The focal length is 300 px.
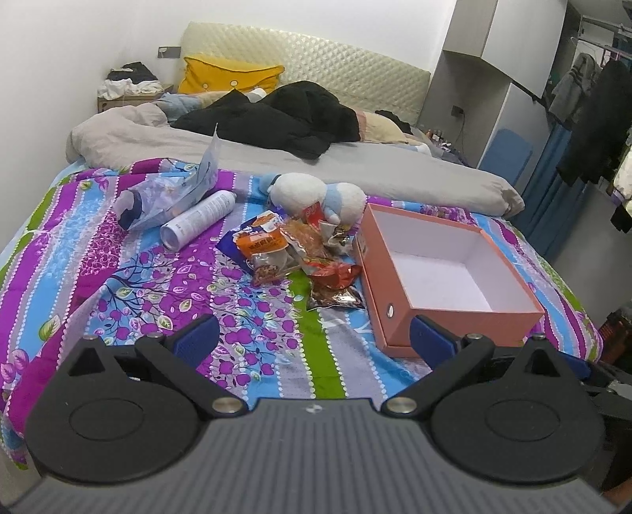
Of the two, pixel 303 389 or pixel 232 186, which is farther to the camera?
pixel 232 186

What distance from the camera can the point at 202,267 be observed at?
0.516m

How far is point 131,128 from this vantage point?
2.500 feet

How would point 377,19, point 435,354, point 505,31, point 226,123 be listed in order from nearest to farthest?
point 435,354, point 226,123, point 505,31, point 377,19

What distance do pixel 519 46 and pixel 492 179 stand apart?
129.5 centimetres

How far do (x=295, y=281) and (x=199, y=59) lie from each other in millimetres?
1741

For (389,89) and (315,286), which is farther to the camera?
(389,89)

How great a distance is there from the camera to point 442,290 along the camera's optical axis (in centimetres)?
64.3

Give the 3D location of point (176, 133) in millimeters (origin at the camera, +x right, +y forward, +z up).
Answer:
(-447, 824, 369)

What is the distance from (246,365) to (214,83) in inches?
70.88

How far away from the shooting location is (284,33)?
1.616 m

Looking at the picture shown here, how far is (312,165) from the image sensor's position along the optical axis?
3.032ft

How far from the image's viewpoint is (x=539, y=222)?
2.082 metres

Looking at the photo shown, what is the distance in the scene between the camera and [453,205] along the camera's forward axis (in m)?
1.000

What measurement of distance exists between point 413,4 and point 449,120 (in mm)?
1043

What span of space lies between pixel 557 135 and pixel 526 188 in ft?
2.003

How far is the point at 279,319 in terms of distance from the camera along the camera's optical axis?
18.75 inches

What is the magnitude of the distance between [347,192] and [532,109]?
216.9 cm

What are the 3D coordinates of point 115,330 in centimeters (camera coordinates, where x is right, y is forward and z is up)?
(-30.1, 36.0, -12.4)

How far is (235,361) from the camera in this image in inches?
15.30

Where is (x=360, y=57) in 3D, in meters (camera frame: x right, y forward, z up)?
(0.321, 1.781, 1.360)

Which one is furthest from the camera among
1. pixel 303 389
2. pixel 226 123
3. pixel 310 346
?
pixel 226 123

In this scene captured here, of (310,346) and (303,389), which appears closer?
(303,389)
